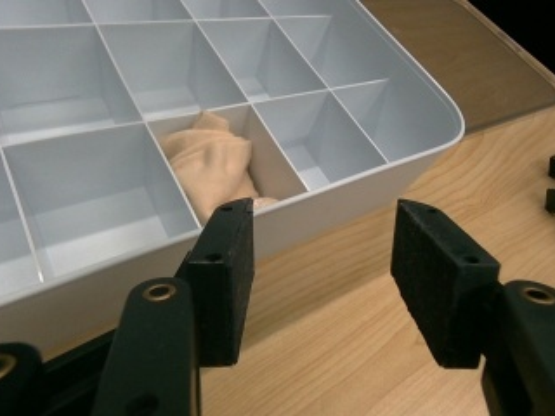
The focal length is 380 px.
3D distance between the crumpled beige cloth at [215, 160] and the point at [528, 92] (centimeters) = 45.0
3D distance between the point at [94, 219] and the point at [78, 94] (centimeters) = 9.4
3D distance between the point at [127, 207] and the point at [170, 156] (centimeters) = 4.3
3D distance between the point at [113, 84] and the point at [413, 89] (centimeters) = 19.7
the crumpled beige cloth at [215, 160] vs the point at [528, 92] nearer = crumpled beige cloth at [215, 160]
farther item, the point at [94, 219] vs the point at [413, 89] = point at [413, 89]
measured depth of the point at [113, 84] (centimeters) = 22.4
the point at [127, 207] z distance from camera (centimeters) = 22.1
